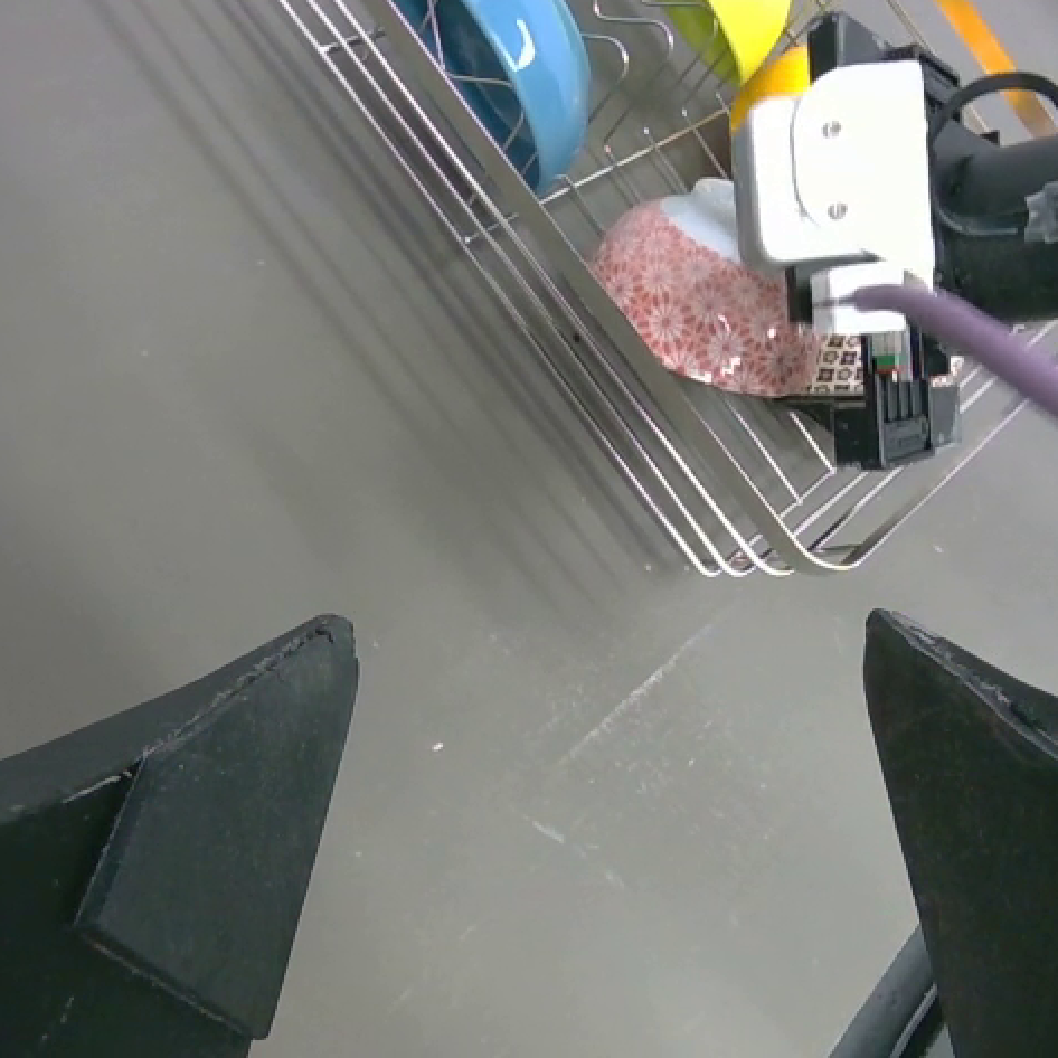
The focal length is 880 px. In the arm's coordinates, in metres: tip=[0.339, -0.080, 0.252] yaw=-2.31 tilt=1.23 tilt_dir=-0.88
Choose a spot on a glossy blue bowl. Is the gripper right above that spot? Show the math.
Glossy blue bowl: pixel (511, 41)
Where the gripper would land: (400, 742)
Gap right in the image ≈ 0.006 m
Gap up in the image ≈ 0.261 m
Image right, in the arm's axes = (cos(yaw), sin(yaw)) = (cos(-2.31), sin(-2.31)) = (-0.674, -0.739)
Image up, in the arm's axes = (-sin(yaw), cos(yaw)) = (0.739, -0.674)
Move = gap right × image right + gap up × image up = 0.006 × (-0.674, -0.739) + 0.261 × (0.739, -0.674) = (0.189, -0.180) m
New position = tip + move = (0.339, -0.080) + (0.189, -0.180) = (0.528, -0.260) m
Distance to move = √(0.189² + (-0.180)²) = 0.261 m
Lined up (within 0.02 m)? 0.261 ≥ 0.02, so no
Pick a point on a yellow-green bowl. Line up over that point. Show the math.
Yellow-green bowl: pixel (730, 23)
Where the gripper would land: (400, 742)
Gap right in the image ≈ 0.119 m
Gap up in the image ≈ 0.337 m
Image right, in the arm's axes = (cos(yaw), sin(yaw)) = (cos(-2.31), sin(-2.31)) = (-0.674, -0.739)
Image up, in the arm's axes = (-sin(yaw), cos(yaw)) = (0.739, -0.674)
Move = gap right × image right + gap up × image up = 0.119 × (-0.674, -0.739) + 0.337 × (0.739, -0.674) = (0.169, -0.315) m
New position = tip + move = (0.339, -0.080) + (0.169, -0.315) = (0.508, -0.395) m
Distance to move = √(0.169² + (-0.315)²) = 0.357 m
Lined up to begin with (within 0.02 m)? 0.357 ≥ 0.02, so no
